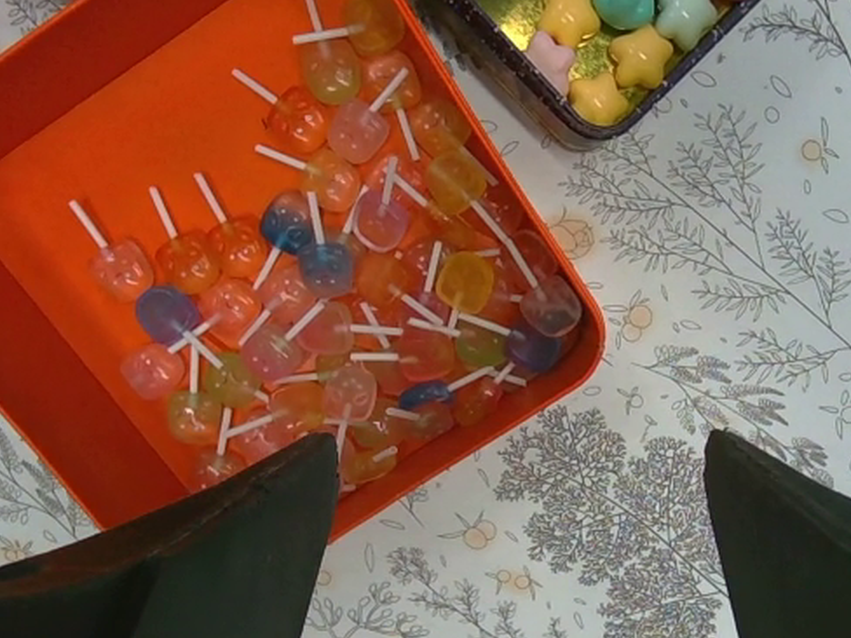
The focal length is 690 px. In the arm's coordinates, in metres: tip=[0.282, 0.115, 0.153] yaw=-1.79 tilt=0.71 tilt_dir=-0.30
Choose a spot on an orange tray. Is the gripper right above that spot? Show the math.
Orange tray: pixel (117, 100)
Spot straight below the gripper: (502, 356)
Error right in the picture ~ -0.146 m
Error up in the picture ~ 0.098 m
Picture right, in the arm's axes = (cos(yaw), sin(yaw)) = (cos(-1.79), sin(-1.79)) = (-0.217, -0.976)
Picture up, in the arm's axes = (-sin(yaw), cos(yaw)) = (0.976, -0.217)
Move = error right * picture right + error up * picture up = -0.146 * (-0.217, -0.976) + 0.098 * (0.976, -0.217) = (0.127, 0.121) m
Target = tip + move = (0.282, 0.115) + (0.127, 0.121) = (0.409, 0.236) m
Distance to move = sqrt(0.127**2 + 0.121**2) = 0.175 m
Lined up (within 0.02 m)? 0.175 >= 0.02, so no
